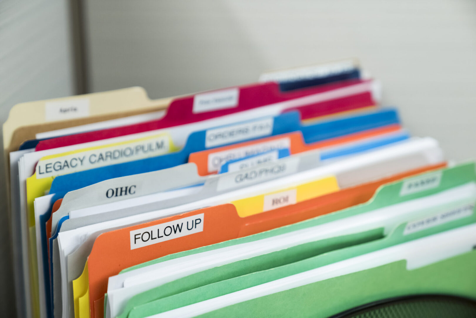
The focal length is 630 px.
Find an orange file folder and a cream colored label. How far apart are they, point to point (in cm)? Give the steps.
Orange file folder: pixel (277, 142), depth: about 50.5 cm
Cream colored label: pixel (244, 152), depth: about 49.5 cm
Difference in the image plane: about 2.7 cm
Depth difference = 50.5 - 49.5 = 1.0 cm
Distance = sqrt(difference in the image plane^2 + depth difference^2) = sqrt(2.7^2 + 1.0^2) = 2.9 cm
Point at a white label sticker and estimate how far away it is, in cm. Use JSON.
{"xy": [103, 157], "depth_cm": 46.4}
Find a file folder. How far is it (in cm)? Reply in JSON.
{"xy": [241, 103], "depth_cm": 53.4}
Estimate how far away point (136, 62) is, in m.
0.600
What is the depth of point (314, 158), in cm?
49.5
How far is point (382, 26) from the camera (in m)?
0.618
